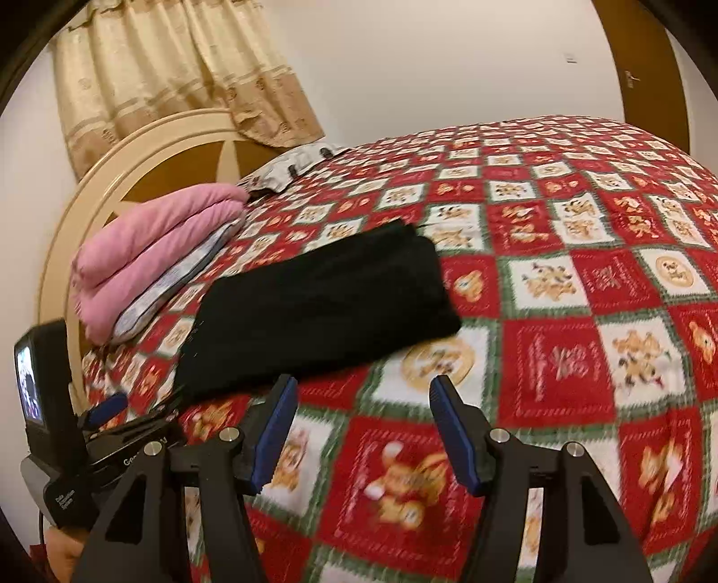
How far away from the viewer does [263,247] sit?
51.9 centimetres

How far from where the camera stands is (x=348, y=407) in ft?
0.61

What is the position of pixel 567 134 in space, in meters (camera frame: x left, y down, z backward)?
(-0.657, -0.559, -0.563)

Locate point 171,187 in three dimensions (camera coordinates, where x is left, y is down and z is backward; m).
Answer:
(0.744, -0.471, -0.806)

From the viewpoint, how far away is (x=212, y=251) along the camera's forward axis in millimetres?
614

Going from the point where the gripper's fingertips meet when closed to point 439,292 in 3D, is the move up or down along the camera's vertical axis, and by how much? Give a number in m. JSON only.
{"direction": "up", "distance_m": 0.048}

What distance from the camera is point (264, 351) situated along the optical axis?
0.727 feet

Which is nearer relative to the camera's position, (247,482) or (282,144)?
(247,482)

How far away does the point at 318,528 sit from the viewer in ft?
0.42

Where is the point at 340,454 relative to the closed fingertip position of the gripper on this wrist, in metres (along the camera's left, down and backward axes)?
(0.015, 0.059, -0.032)

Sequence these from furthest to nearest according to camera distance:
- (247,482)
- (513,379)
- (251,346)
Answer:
1. (251,346)
2. (513,379)
3. (247,482)

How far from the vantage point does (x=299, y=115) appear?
1373mm

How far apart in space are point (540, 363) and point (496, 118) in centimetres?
214.3

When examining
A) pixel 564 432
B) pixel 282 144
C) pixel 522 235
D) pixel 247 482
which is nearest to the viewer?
pixel 247 482

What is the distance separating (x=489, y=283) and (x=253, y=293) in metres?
0.24

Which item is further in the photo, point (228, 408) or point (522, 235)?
point (522, 235)

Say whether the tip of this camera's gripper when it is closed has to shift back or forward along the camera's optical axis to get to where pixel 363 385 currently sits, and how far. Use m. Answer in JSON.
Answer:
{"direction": "forward", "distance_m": 0.065}

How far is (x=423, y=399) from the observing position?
0.561 feet

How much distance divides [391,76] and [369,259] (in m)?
2.10

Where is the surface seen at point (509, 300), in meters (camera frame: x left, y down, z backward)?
(-0.125, -0.007, -0.212)

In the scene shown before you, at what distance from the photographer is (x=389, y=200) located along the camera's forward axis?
0.46 meters

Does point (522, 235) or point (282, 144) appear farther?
point (282, 144)

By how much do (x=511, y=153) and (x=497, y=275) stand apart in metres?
0.49

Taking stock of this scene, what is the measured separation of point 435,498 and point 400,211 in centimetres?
38.6

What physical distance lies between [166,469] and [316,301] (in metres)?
0.19

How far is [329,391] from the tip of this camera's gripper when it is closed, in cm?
8.0

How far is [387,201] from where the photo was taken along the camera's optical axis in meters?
0.46
